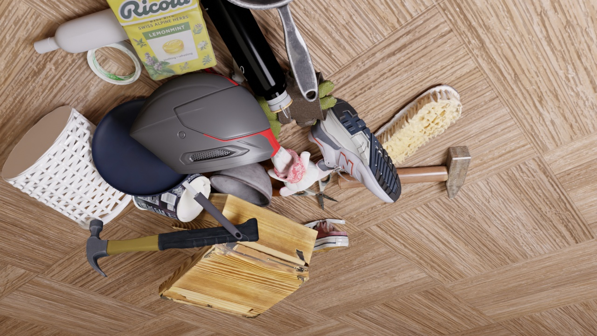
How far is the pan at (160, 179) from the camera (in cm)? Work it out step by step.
Edges: (136, 98), (238, 240)
Actual size ≈ 34.2 cm
Apparent size = √((238 - 136)² + (240 - 98)²) = 175 px
Focal length ≈ 430 px
Distance from the camera = focal length × actual size / apparent size = 430 × 34.2 / 175 = 84.0 cm
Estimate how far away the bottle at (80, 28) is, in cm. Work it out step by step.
Edges: (34, 48), (119, 23)
Actual size ≈ 14.8 cm
Apparent size = √((119 - 34)² + (48 - 23)²) = 89 px
Distance from the camera = focal length × actual size / apparent size = 430 × 14.8 / 89 = 71.5 cm
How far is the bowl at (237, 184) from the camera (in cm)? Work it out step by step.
Edges: (210, 176), (271, 198)
Actual size ≈ 14.5 cm
Apparent size = √((271 - 210)² + (198 - 176)²) = 65 px
Distance from the camera = focal length × actual size / apparent size = 430 × 14.5 / 65 = 95.9 cm
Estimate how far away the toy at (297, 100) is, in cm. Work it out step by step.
Edges: (266, 115), (333, 83)
Actual size ≈ 14.1 cm
Apparent size = √((333 - 266)² + (115 - 83)²) = 74 px
Distance from the camera = focal length × actual size / apparent size = 430 × 14.1 / 74 = 81.9 cm
